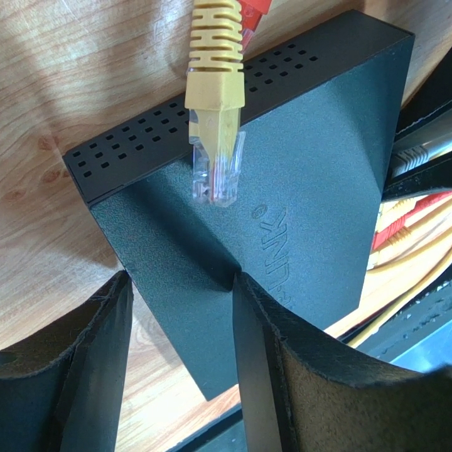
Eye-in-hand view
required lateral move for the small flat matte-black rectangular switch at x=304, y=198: right
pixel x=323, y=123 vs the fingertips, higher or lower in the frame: higher
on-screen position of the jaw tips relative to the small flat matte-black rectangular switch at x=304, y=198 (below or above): below
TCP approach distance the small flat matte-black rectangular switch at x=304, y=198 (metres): 0.014
